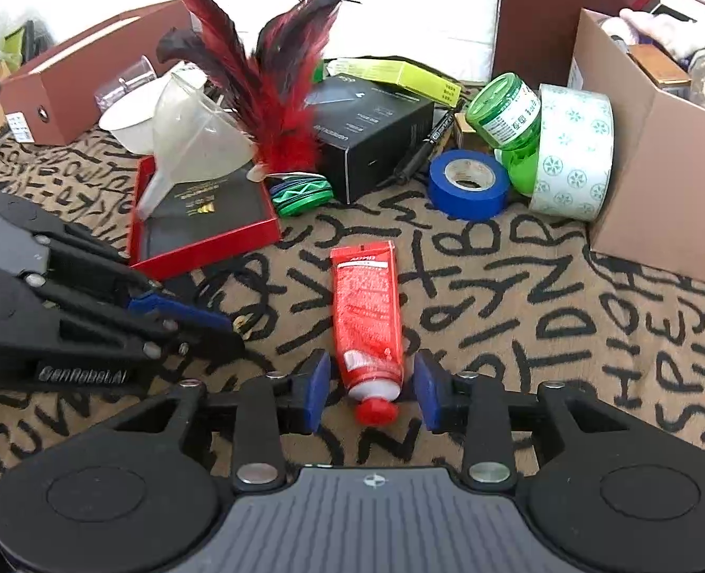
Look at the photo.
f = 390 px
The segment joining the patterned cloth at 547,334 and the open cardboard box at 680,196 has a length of 11.8 cm.
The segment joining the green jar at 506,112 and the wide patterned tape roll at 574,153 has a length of 4.7 cm.
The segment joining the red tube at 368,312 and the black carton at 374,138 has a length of 12.3 cm.
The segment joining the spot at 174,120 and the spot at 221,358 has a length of 15.0 cm.
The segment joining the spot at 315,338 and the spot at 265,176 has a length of 11.2 cm.
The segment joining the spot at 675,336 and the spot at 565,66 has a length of 34.8 cm.
